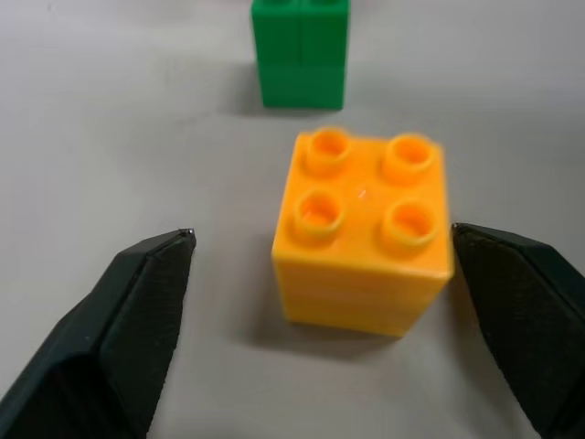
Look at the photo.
The spot at (324, 350) appears at a camera distance of 92 millimetres.
The nearer to the camera, of the spot at (552, 282) and the spot at (166, 133), is the spot at (552, 282).
Along the camera's viewing axis, the spot at (297, 406) is 85 millimetres out.
The distance separating the spot at (324, 350) and the spot at (340, 319) is roughly 10 millimetres.
The range from the camera to the spot at (170, 357) is 77 millimetres.
The segment joining the spot at (166, 133) and the spot at (297, 406) has a length of 108 millimetres.
